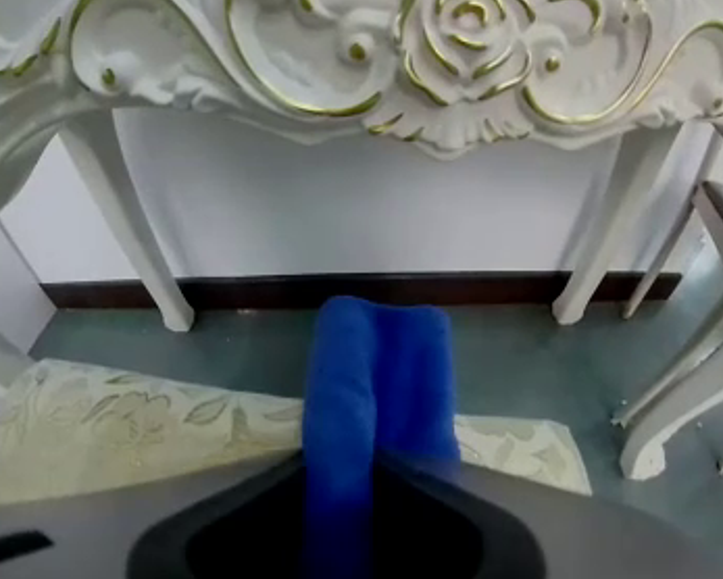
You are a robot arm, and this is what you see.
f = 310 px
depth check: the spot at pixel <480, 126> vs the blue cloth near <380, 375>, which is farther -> the blue cloth near <380, 375>
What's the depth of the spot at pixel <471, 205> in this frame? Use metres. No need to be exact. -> 0.60 metres
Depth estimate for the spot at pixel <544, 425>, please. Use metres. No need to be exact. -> 0.13 metres
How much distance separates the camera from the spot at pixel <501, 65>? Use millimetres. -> 76 millimetres
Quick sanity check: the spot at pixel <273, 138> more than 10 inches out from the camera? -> yes
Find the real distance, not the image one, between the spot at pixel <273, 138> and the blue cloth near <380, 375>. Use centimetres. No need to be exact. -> 51 centimetres
